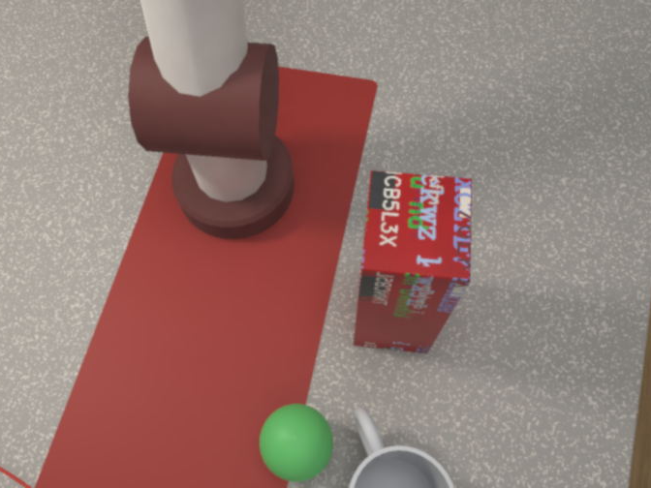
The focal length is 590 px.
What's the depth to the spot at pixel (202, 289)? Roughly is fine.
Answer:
551 mm
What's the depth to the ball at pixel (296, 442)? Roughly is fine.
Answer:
438 mm
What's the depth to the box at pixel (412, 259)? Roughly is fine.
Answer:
362 mm
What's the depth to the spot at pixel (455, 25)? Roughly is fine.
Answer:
678 mm
